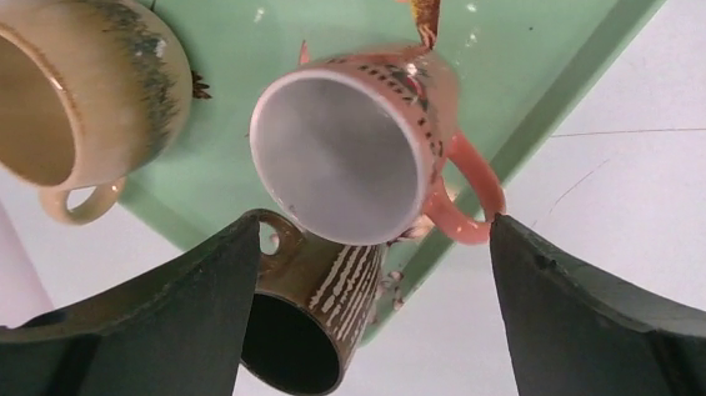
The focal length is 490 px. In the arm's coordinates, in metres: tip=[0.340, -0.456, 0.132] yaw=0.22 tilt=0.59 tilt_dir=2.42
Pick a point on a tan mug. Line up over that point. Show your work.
Tan mug: at (115, 75)
Where the gripper would land: (406, 185)
Error right in the image ≈ -0.146 m
Error up in the image ≈ 0.026 m
Image right, in the arm's axes = (cos(yaw), sin(yaw)) = (cos(0.22), sin(0.22)) = (0.976, 0.218)
Image up, in the arm's axes = (-sin(yaw), cos(yaw)) = (-0.218, 0.976)
Move = error right × image right + error up × image up = -0.146 × (0.976, 0.218) + 0.026 × (-0.218, 0.976) = (-0.148, -0.006) m
New position = tip + move = (0.340, -0.456) + (-0.148, -0.006) = (0.192, -0.462) m
Distance to move = √((-0.148)² + (-0.006)²) = 0.148 m
Already lined up (within 0.02 m)? 0.148 ≥ 0.02, so no
